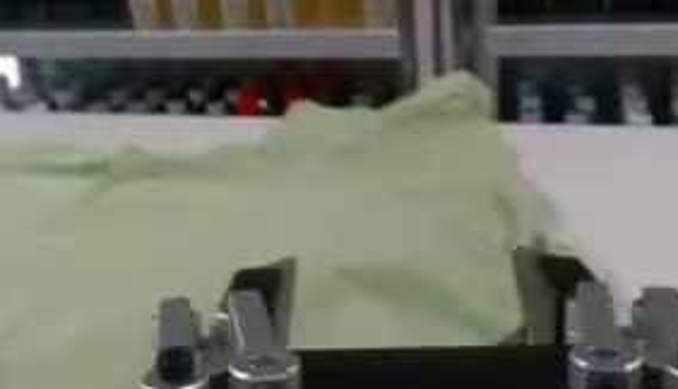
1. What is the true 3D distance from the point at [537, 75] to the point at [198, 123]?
The distance is about 754 mm.
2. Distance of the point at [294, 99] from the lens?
Roughly 1196 mm.
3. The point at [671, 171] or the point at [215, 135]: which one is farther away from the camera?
The point at [215, 135] sits farther back.
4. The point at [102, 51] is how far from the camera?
Looks like 1213 mm.
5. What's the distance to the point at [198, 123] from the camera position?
I'd say 593 mm.
